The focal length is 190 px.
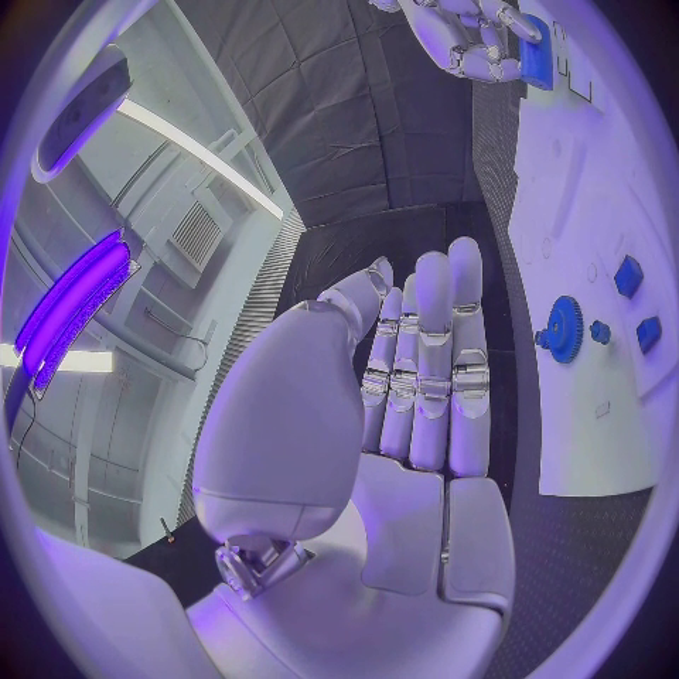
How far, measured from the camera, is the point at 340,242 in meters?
1.24

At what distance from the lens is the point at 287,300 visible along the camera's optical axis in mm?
1187

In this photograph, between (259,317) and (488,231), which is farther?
(259,317)

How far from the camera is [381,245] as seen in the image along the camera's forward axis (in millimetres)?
1090

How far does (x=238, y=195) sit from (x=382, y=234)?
1970 millimetres

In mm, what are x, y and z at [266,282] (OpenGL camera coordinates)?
(-610, 376, -1419)

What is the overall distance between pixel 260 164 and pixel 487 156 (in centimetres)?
286.1

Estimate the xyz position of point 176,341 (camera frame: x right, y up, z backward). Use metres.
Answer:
(-1.711, -0.003, -1.516)

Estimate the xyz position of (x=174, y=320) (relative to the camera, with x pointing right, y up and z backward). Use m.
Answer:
(-1.641, 0.163, -1.431)

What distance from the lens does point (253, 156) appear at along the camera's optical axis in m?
2.02

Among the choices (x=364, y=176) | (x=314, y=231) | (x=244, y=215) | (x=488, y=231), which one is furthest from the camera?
(x=244, y=215)

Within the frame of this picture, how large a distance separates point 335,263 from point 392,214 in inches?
19.32

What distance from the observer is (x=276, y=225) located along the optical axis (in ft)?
5.85

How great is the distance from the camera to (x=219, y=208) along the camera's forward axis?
1465 millimetres

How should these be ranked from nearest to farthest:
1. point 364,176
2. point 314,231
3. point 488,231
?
1. point 488,231
2. point 364,176
3. point 314,231

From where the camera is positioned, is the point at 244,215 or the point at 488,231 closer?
the point at 488,231

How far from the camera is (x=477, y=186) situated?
0.91 m

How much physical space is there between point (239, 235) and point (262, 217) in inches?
12.48

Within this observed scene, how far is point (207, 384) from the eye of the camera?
1.24 meters

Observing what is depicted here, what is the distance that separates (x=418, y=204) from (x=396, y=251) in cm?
43.3

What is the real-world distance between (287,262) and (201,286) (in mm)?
1056

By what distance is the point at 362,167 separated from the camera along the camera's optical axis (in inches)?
42.06

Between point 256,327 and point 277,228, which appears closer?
point 256,327
